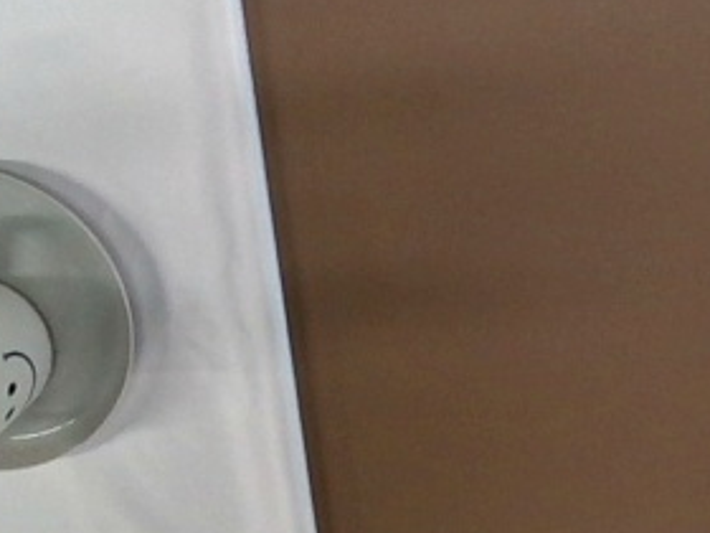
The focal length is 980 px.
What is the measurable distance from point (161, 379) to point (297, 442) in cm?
9.0

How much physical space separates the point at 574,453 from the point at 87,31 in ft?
1.197

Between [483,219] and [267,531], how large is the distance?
240 mm

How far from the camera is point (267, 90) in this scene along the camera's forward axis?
55.1 cm

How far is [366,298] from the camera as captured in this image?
57.3 centimetres

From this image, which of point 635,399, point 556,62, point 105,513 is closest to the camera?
point 556,62

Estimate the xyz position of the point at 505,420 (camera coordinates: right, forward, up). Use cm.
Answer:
(9.0, 57.8, -9.1)

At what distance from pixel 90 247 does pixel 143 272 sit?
0.032 meters

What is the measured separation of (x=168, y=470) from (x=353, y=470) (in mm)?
114

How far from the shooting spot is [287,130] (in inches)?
21.84

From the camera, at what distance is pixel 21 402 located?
57.5cm

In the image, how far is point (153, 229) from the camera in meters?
0.582

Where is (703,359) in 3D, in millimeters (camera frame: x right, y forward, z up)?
(203, 549, -54)

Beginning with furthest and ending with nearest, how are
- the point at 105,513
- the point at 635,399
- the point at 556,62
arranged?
the point at 105,513
the point at 635,399
the point at 556,62

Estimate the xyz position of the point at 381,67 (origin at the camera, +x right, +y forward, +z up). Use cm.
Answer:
(1.6, 53.7, 10.8)

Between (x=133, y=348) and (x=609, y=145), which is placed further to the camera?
(x=133, y=348)

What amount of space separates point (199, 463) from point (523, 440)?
0.652 feet

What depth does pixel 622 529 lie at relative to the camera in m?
0.585

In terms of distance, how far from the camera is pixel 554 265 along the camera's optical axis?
0.549 m

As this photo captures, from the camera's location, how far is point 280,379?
0.593 metres

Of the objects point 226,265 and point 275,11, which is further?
point 226,265

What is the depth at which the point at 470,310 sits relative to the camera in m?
0.564
